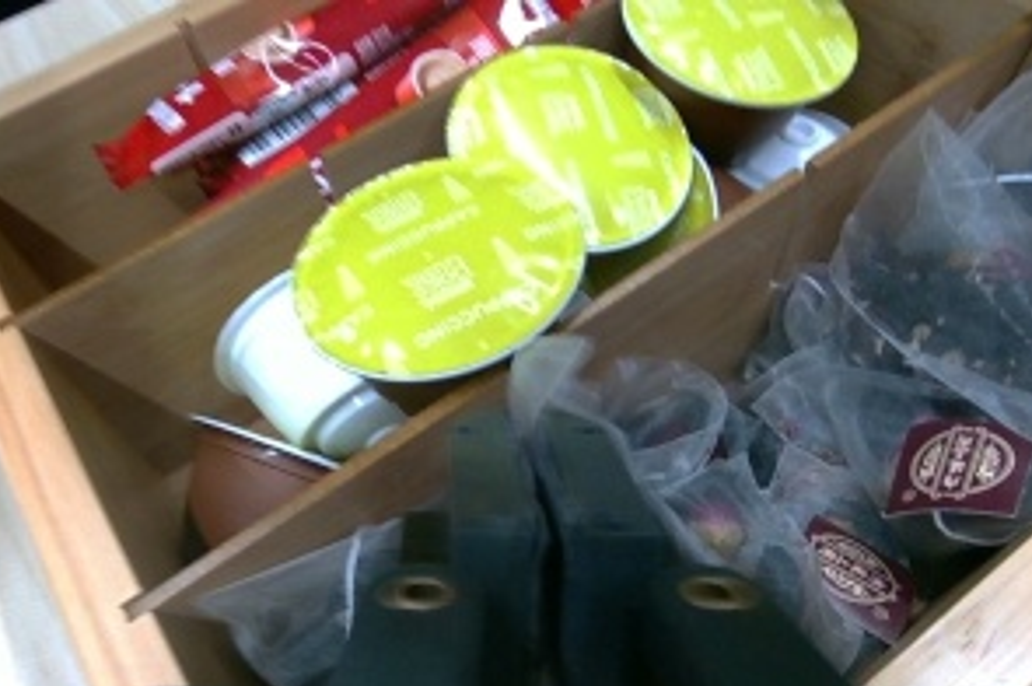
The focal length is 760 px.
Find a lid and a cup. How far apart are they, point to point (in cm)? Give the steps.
Lid: at (561, 110), depth ≈ 16.3 cm
Cup: at (313, 397), depth ≈ 16.2 cm
Offset in the image plane ≈ 8.1 cm
Depth offset = 16.3 − 16.2 = 0.1 cm
Total distance = √(offset in the image plane² + depth offset²) = √(8.1² + 0.1²) = 8.1 cm
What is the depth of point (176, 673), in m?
0.11
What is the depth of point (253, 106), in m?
0.17
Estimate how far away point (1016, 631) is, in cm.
9.6
